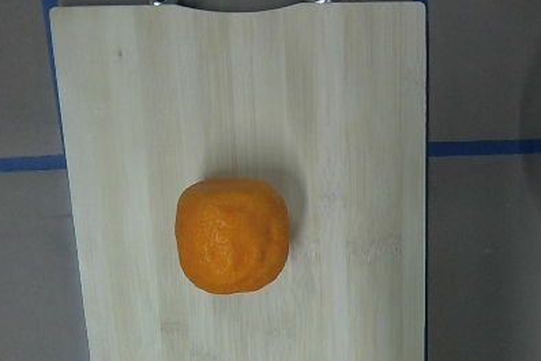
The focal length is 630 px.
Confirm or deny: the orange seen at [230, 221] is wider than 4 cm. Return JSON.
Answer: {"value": true}
